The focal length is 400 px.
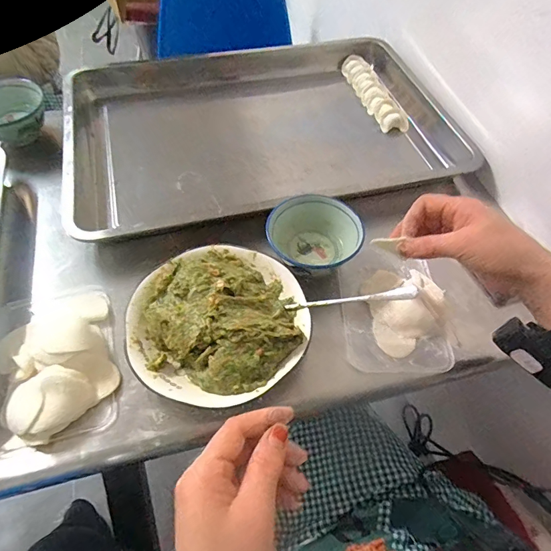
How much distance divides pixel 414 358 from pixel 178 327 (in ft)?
0.859

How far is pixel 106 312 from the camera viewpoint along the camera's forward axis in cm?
46.3

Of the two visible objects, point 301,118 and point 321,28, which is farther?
point 321,28

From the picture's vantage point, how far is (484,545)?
412mm

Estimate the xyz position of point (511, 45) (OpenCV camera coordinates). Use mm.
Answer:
(326, -318, 551)

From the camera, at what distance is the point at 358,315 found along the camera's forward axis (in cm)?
47.6

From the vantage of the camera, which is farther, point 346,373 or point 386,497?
point 386,497

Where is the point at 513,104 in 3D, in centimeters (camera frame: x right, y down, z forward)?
(33.4, -24.0, 56.1)

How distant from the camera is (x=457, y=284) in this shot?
50.6 centimetres

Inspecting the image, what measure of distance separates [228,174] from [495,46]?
43.4cm

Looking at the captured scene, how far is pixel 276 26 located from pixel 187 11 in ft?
0.839

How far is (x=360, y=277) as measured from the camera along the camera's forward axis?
1.703ft

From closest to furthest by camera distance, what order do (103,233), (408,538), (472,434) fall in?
(408,538) < (103,233) < (472,434)

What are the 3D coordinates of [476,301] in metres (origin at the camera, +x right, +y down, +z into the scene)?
(0.251, 0.033, 0.498)

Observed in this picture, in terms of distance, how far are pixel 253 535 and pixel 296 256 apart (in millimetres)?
329

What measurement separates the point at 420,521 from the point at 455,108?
24.65 inches

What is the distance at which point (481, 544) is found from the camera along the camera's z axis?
414 millimetres

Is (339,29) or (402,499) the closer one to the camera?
(402,499)

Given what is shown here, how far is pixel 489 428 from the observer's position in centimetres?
71.5

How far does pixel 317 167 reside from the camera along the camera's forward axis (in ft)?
2.164

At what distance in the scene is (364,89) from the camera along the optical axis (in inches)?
30.40

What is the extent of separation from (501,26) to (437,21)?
0.164 m

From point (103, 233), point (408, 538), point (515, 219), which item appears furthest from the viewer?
point (515, 219)
